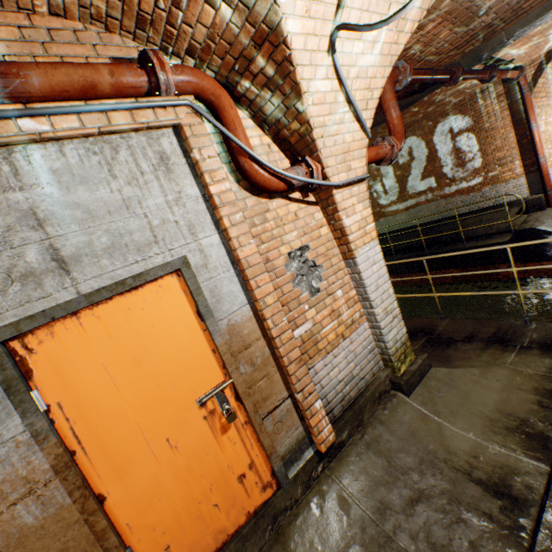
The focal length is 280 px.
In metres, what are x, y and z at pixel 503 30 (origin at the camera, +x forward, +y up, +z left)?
(4.67, 4.15, -3.84)

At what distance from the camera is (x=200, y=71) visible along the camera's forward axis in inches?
90.0

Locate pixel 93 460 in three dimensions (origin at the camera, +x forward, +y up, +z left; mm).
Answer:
(1760, -1174, 1163)

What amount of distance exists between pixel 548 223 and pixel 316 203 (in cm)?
830

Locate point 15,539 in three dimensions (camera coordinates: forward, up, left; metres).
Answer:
(1.52, -1.45, 1.44)

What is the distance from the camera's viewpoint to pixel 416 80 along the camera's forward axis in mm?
4426

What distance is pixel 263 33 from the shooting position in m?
2.02

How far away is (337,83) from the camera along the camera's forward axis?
2.53m

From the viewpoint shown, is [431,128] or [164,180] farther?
[431,128]

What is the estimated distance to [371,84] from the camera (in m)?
2.84

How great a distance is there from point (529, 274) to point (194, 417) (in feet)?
32.4

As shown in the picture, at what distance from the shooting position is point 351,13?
7.32 feet

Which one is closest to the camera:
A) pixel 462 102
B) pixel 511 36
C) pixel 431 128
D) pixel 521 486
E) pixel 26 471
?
pixel 26 471

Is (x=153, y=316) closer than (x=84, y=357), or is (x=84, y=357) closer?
(x=84, y=357)

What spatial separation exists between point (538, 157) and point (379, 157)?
815 cm

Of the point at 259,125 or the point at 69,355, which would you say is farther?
the point at 259,125

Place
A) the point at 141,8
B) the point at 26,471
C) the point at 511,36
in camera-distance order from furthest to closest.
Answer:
1. the point at 511,36
2. the point at 141,8
3. the point at 26,471

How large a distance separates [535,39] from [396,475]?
33.8ft

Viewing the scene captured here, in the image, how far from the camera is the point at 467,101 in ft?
30.0

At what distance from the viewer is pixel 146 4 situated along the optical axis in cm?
192

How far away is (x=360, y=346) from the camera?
3.32 meters

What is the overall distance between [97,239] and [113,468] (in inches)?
59.8

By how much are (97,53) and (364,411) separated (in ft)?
13.3
